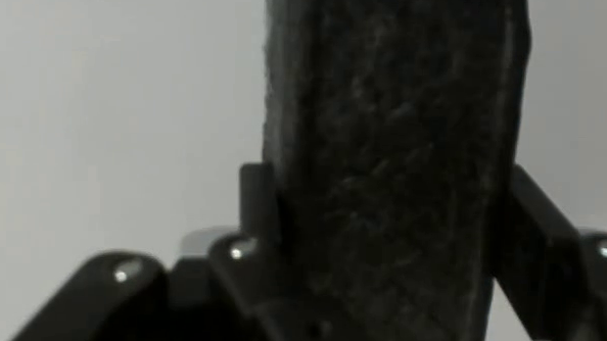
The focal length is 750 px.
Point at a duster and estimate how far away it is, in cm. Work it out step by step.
Location: (398, 63)
Opposite edges: (263, 154), (512, 160)
Apparent size = sqrt((512 - 263)^2 + (160 - 154)^2) = 249 px
Actual size ≈ 5.2 cm
Depth = focal length * actual size / apparent size = 750 * 5.2 / 249 = 15.7 cm
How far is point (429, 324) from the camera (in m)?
0.161
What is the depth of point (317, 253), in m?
0.156
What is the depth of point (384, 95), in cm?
15.0
